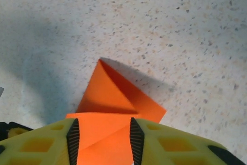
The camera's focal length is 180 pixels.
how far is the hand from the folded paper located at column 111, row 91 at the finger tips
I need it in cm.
10.2
